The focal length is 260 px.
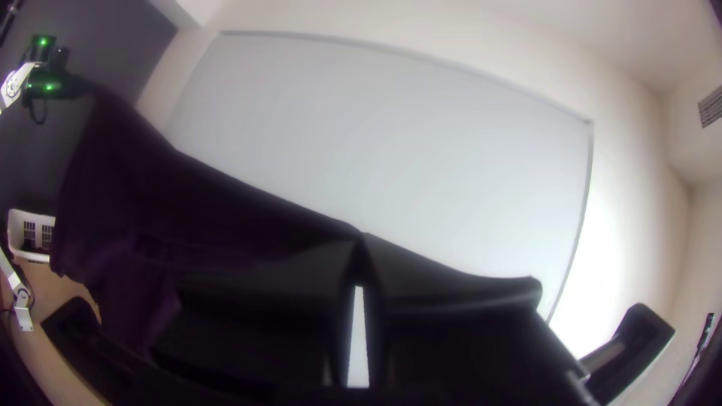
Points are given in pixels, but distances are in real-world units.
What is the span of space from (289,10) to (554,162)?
4.208ft

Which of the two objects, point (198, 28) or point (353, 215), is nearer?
point (353, 215)

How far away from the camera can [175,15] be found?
1162mm

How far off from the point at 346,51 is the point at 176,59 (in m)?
1.14

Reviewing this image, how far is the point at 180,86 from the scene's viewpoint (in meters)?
1.08

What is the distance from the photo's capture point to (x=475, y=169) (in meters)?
0.73

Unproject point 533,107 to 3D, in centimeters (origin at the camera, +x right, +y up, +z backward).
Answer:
(59.6, 22.4, -73.4)

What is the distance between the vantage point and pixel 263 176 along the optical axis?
0.86 m

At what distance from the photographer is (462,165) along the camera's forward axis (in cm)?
74.5

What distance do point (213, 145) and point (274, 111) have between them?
30.8 centimetres

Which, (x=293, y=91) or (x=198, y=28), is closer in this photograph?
(x=293, y=91)

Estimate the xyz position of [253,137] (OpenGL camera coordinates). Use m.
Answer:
(-0.406, 0.131, -0.902)

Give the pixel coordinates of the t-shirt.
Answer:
(189, 204)

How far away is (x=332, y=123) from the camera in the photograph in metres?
0.85

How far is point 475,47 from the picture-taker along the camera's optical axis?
81.6cm

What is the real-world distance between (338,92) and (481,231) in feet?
2.16

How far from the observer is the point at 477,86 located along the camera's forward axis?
0.79 meters
